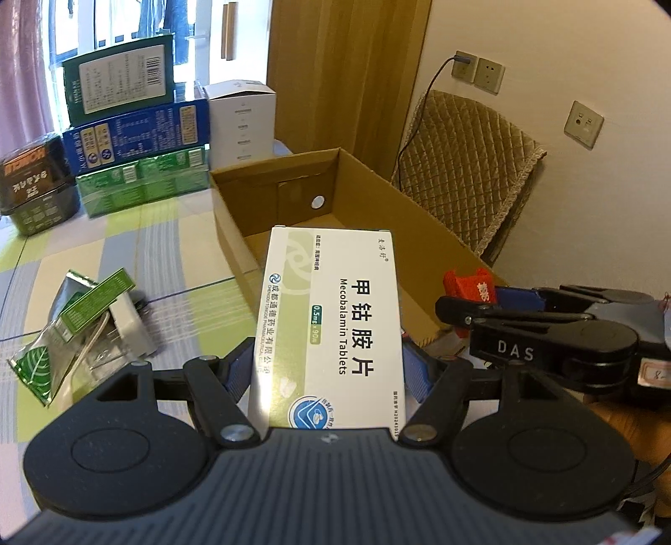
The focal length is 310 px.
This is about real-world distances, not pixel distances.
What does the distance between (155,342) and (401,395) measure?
12.93 inches

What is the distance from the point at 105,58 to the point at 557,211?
991 mm

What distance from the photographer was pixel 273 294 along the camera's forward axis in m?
0.152

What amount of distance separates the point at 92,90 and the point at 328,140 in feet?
2.212

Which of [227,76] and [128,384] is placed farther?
[227,76]

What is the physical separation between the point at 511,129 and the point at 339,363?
74.9 cm

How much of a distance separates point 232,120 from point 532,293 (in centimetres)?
55.9

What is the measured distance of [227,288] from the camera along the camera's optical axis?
418 millimetres

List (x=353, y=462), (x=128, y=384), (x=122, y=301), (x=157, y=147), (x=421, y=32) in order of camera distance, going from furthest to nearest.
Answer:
(x=421, y=32), (x=157, y=147), (x=122, y=301), (x=128, y=384), (x=353, y=462)

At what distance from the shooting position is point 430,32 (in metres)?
0.739

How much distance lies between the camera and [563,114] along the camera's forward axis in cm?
51.3

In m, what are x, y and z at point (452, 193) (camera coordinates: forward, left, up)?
(0.812, -0.342, 0.209)

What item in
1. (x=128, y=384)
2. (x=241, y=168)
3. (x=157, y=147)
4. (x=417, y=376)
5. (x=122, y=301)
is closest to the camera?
(x=128, y=384)

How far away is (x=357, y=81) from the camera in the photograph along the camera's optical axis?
78.8 cm

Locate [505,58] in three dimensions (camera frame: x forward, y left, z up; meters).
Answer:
(0.581, -0.454, 0.547)

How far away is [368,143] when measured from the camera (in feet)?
3.172

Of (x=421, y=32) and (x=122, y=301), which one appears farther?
(x=421, y=32)

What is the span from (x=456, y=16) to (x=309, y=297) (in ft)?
3.171

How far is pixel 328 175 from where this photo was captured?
497 millimetres

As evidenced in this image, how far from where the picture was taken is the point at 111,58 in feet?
1.056

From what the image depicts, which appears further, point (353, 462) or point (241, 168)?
point (241, 168)

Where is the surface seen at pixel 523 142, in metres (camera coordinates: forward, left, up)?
(0.591, -0.453, 0.296)

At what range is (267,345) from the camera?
5.45 inches
